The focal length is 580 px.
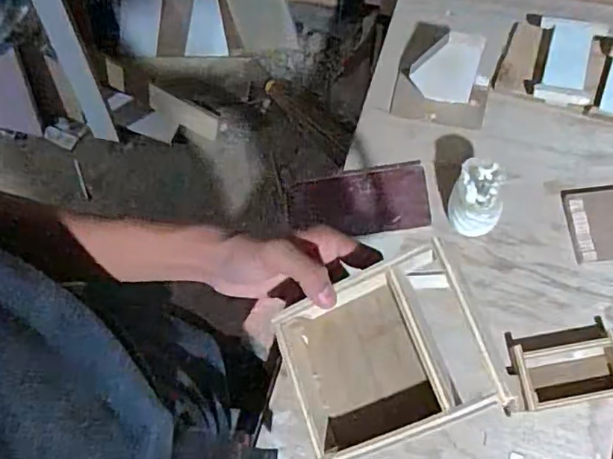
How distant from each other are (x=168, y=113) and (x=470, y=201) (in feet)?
4.26

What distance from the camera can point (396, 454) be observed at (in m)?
0.68

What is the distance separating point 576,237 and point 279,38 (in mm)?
1487

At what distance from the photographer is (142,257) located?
0.45 metres

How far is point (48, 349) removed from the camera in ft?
1.12

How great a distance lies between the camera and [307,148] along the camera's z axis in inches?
66.02

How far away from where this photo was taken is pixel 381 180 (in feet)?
2.58

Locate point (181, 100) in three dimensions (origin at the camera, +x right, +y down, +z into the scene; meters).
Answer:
(-0.376, -0.390, 1.763)

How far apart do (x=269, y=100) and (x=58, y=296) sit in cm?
146.6

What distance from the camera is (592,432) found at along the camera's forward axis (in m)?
0.66

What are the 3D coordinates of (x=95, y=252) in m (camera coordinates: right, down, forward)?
(-0.162, 0.018, 0.448)

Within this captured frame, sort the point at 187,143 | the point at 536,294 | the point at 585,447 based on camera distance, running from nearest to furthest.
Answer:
the point at 585,447 < the point at 536,294 < the point at 187,143

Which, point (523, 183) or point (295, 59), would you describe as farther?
point (295, 59)

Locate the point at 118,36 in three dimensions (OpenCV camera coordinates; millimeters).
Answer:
(-617, -632, 1925)

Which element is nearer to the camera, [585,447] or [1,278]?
[1,278]

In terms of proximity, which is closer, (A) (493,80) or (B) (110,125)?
(A) (493,80)

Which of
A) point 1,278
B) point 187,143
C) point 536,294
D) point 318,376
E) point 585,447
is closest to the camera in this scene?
point 1,278

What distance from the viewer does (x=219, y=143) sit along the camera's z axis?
1746 millimetres

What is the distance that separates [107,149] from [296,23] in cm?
74.6

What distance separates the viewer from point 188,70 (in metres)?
1.84

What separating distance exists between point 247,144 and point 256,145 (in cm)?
2.8

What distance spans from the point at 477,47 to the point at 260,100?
115.0cm

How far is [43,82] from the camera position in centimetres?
181.1
